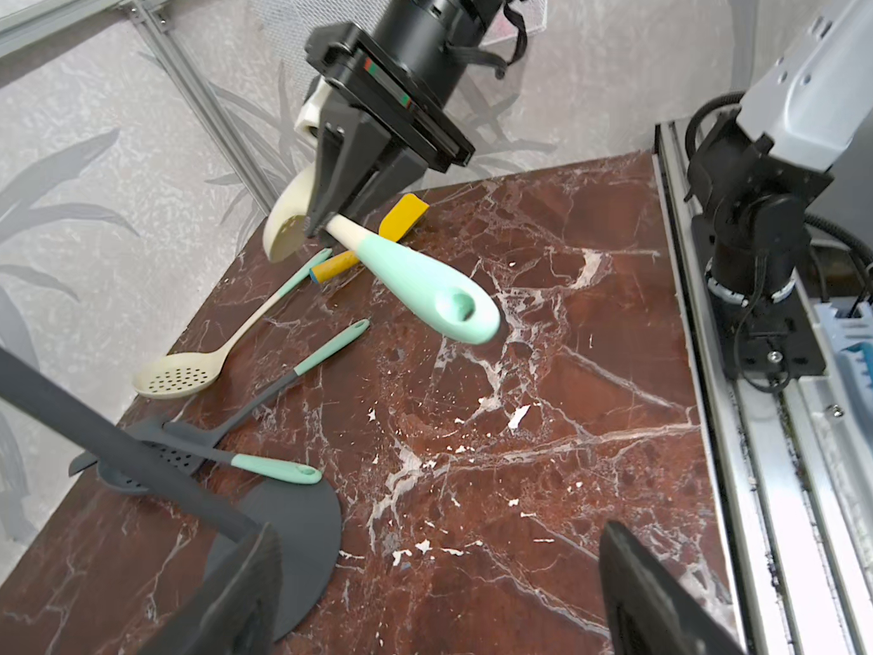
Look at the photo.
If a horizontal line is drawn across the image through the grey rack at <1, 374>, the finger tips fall below it.
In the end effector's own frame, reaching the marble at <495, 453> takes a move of 0.047 m right, 0.202 m down and 0.227 m forward.
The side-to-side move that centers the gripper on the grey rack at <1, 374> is 0.233 m left.
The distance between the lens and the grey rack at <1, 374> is 0.225 m.
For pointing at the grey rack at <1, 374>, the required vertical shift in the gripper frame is down.
